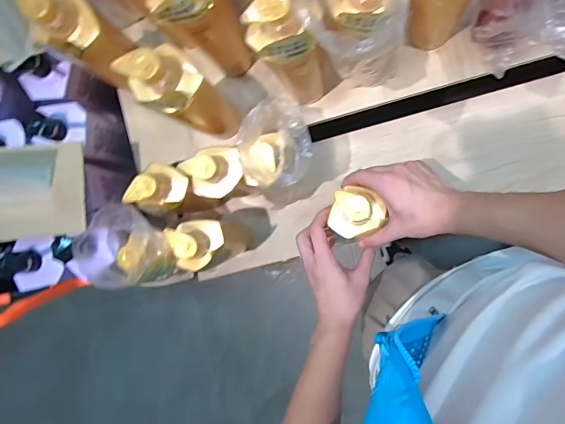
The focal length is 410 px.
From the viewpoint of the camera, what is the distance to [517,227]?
1.291ft

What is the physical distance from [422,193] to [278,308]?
109.5cm

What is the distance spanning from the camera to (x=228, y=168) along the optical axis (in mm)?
603

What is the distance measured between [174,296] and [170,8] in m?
1.25

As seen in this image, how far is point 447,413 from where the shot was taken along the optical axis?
261 mm

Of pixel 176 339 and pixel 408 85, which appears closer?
pixel 408 85

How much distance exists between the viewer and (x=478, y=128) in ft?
2.34

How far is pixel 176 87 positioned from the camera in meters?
0.46

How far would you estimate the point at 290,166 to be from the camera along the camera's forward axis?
540 mm

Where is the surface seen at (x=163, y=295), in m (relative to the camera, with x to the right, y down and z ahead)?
(-0.444, 0.315, 1.590)

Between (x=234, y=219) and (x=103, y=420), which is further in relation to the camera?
(x=103, y=420)

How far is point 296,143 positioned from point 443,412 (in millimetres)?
365

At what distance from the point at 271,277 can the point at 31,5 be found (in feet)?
1.81

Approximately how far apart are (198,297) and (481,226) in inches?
48.81

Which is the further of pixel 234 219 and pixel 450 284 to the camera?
pixel 234 219

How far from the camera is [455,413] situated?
25.9 cm

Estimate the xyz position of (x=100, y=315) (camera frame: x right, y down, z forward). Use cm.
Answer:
(-69.2, 39.5, 164.0)

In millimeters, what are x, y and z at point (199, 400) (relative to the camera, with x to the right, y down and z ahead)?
(-324, 744, 1651)

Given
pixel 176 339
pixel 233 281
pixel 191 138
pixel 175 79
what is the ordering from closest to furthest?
pixel 175 79
pixel 191 138
pixel 233 281
pixel 176 339

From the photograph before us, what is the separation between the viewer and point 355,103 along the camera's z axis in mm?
634

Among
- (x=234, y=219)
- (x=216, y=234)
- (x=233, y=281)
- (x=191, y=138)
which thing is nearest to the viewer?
(x=216, y=234)

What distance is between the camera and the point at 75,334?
1.66 metres

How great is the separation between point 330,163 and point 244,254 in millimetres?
233
